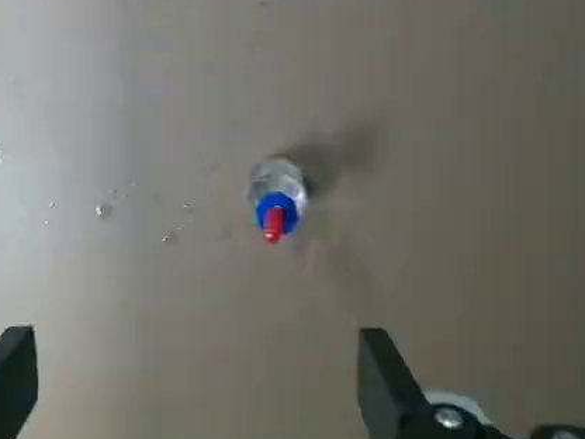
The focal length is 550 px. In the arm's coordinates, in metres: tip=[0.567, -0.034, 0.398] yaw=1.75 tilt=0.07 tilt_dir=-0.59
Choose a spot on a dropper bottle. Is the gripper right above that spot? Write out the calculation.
Dropper bottle: pixel (274, 200)
Going straight down, the gripper lands at: (242, 133)
Gap right in the picture ≈ 0.029 m
Gap up in the picture ≈ -0.040 m
Picture right, in the arm's axes = (cos(yaw), sin(yaw)) = (cos(1.75), sin(1.75)) = (-0.178, 0.984)
Picture up, in the arm's axes = (-sin(yaw), cos(yaw)) = (-0.984, -0.178)
Move = gap right · picture right + gap up · picture up = 0.029 · (-0.178, 0.984) + (-0.040) · (-0.984, -0.178) = (0.034, 0.036) m
Target = tip + move = (0.567, -0.034) + (0.034, 0.036) = (0.601, 0.002) m
Distance to move = √(0.034² + 0.036²) = 0.050 m
Lined up (within 0.02 m)? 0.050 ≥ 0.02, so no
